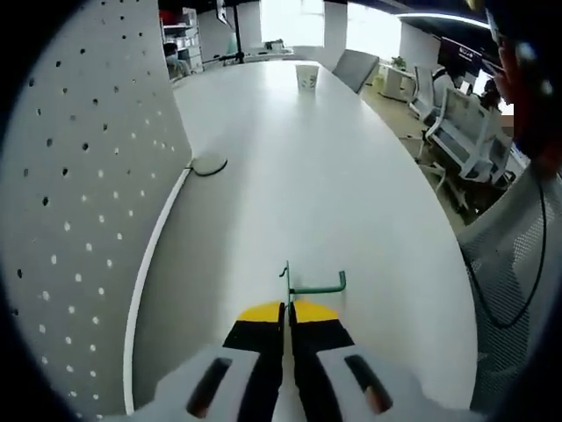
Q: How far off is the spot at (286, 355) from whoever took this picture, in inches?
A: 4.2 in, roughly.
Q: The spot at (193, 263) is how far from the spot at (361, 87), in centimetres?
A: About 67.8 cm.
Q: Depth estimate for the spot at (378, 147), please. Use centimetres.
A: Roughly 26.6 cm from the viewpoint.
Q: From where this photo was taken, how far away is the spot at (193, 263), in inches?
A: Approximately 6.1 in.
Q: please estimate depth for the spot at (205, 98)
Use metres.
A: I'd say 0.490 m.
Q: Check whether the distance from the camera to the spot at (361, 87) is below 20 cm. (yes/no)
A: no
